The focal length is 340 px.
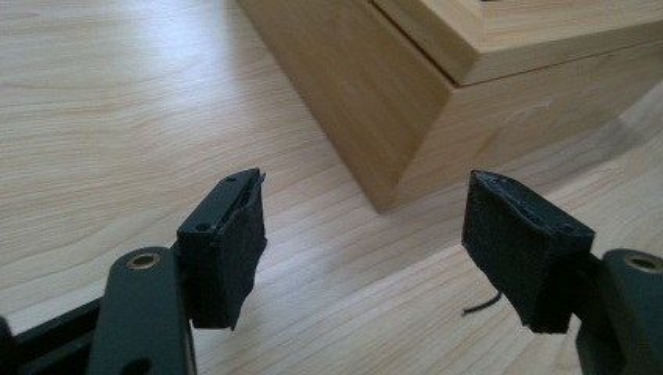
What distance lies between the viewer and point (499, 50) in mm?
101

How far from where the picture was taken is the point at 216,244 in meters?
0.068

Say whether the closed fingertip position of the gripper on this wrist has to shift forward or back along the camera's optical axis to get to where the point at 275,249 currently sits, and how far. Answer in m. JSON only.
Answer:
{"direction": "forward", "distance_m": 0.030}

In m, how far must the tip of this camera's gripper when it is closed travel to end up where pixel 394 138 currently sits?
0.040

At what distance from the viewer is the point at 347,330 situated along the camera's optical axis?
0.130m

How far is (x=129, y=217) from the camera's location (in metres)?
0.139

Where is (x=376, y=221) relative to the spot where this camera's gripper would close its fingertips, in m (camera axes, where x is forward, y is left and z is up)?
(0.048, -0.011, -0.008)

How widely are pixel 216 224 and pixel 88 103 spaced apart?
5.68 inches

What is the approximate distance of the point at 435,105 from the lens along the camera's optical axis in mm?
114

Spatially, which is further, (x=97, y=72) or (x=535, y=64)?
(x=97, y=72)

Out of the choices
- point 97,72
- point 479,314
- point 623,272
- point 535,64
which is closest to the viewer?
point 623,272

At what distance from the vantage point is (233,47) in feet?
0.707

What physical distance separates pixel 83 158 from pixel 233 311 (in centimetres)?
12.2

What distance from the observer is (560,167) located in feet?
0.697

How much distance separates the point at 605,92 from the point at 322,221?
0.175m

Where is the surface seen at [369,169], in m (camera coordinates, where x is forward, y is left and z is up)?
(0.160, -0.018, 0.009)

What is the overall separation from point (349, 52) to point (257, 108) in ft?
0.217

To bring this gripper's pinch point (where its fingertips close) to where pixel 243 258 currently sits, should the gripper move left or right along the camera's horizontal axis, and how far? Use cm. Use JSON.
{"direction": "left", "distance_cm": 3.1}

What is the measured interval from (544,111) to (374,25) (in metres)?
0.098

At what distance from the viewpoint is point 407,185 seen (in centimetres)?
15.1

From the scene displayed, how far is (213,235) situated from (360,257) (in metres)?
0.091

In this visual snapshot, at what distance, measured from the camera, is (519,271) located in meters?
0.077

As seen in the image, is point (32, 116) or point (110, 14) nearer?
point (32, 116)

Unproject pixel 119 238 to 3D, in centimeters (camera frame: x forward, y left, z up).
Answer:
(13.3, 8.4, -2.0)

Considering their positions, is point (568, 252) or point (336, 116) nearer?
point (568, 252)

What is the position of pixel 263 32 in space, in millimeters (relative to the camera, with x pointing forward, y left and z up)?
(220, 44, 102)

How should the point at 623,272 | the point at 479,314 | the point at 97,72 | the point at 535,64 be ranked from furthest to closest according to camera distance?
the point at 97,72
the point at 479,314
the point at 535,64
the point at 623,272
